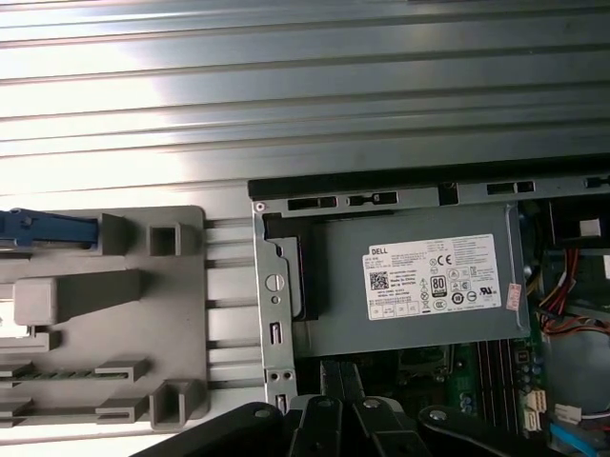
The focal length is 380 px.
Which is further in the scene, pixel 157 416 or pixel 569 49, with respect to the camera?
pixel 569 49

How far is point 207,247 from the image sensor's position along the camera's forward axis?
373mm

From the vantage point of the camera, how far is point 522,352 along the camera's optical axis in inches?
13.69

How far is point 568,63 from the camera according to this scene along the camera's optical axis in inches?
15.17

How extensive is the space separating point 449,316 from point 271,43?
1.039ft

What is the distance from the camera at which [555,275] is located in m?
0.34

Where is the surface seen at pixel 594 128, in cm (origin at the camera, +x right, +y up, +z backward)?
(29.6, 10.8, -38.1)

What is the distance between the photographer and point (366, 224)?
21.8cm

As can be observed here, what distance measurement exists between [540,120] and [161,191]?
392 millimetres

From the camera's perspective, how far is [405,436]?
0.291ft

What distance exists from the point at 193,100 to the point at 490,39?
311mm

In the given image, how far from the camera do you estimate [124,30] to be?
15.05 inches

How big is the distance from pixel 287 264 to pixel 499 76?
1.080 feet

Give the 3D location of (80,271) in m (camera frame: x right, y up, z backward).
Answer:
(-0.219, -0.038, -0.365)

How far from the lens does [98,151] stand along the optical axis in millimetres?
377

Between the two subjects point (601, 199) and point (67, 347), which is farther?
point (67, 347)

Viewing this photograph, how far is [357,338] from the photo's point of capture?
0.705 ft

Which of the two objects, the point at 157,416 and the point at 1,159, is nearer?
the point at 157,416

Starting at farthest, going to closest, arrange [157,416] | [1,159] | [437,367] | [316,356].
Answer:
[1,159]
[437,367]
[157,416]
[316,356]

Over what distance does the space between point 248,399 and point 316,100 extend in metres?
0.30

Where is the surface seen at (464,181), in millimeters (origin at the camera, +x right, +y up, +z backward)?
(89, 29, -209)

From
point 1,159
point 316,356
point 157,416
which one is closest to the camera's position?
point 316,356

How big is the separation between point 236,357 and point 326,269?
19.9 cm
